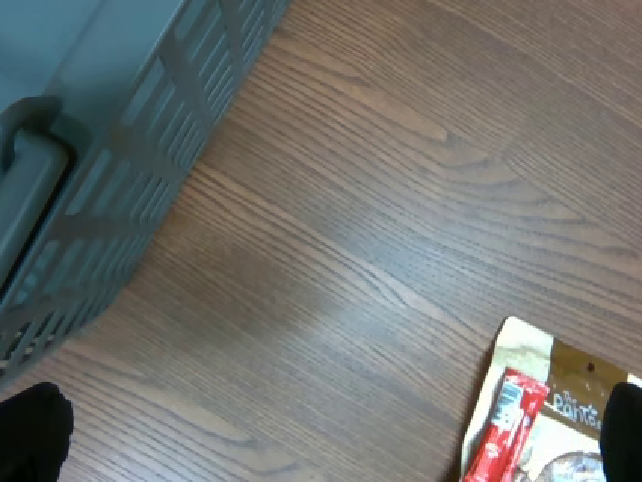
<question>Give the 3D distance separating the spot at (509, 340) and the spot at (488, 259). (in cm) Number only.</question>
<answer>6.7</answer>
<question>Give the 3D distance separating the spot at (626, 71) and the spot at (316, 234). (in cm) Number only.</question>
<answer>29.5</answer>
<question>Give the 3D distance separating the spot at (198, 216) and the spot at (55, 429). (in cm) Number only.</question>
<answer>29.8</answer>
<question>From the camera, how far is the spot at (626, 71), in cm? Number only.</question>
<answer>40.6</answer>
